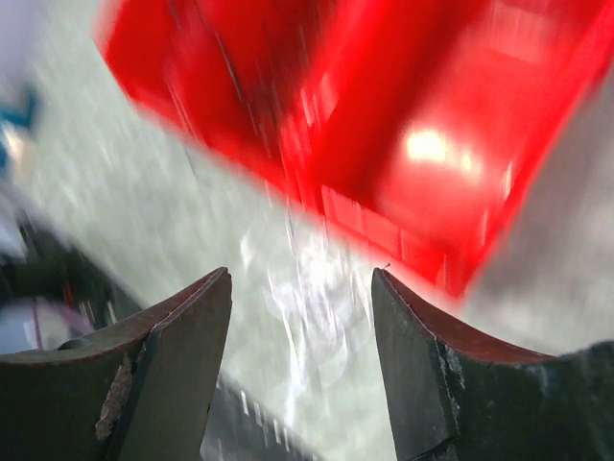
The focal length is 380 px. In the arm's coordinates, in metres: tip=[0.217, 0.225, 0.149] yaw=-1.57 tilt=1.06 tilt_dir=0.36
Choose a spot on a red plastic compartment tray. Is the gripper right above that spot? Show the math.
Red plastic compartment tray: pixel (406, 119)
Where the gripper would land: (409, 268)
Offset right in the picture ≈ 0.001 m
Offset up in the picture ≈ 0.104 m
Picture right, in the arm's axes = (cos(yaw), sin(yaw)) = (cos(-1.57), sin(-1.57)) = (0.001, -1.000)
Picture up, in the arm's axes = (-sin(yaw), cos(yaw)) = (1.000, 0.001)
Move = offset right * picture right + offset up * picture up = 0.001 * (0.001, -1.000) + 0.104 * (1.000, 0.001) = (0.104, -0.001) m
New position = tip + move = (0.217, 0.225) + (0.104, -0.001) = (0.321, 0.224) m
Length of the move = sqrt(0.104^2 + (-0.001)^2) = 0.104 m
Lined up (within 0.02 m)? 0.104 >= 0.02, so no
